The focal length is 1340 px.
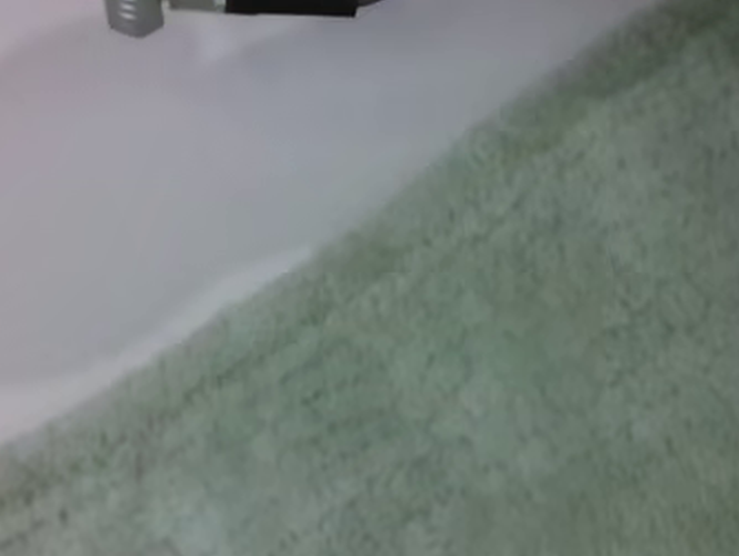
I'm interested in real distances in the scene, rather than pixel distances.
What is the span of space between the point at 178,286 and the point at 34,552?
0.065 meters

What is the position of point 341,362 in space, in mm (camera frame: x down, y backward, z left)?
(16, -262, 5)

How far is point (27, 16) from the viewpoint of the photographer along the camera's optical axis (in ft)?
1.160

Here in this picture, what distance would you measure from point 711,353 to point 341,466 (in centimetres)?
7.2

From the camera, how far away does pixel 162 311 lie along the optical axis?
0.294 meters

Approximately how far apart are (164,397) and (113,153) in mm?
74

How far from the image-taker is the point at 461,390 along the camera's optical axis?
0.250m

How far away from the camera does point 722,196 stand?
9.87 inches

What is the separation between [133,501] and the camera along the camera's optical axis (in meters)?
0.263

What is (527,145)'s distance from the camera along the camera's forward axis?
0.270 metres

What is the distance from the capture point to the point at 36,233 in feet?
1.042

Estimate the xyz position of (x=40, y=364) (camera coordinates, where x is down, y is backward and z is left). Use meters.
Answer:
(0.019, -0.299, 0.071)

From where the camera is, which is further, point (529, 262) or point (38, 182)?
point (38, 182)

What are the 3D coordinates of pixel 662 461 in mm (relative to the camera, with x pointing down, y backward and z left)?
(32, -231, -51)

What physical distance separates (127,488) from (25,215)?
0.085m

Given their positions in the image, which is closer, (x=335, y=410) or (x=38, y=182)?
(x=335, y=410)

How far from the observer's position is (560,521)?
232 mm

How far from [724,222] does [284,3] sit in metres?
0.095

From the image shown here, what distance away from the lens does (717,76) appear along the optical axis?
26.2 cm

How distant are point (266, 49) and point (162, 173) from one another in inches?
1.49
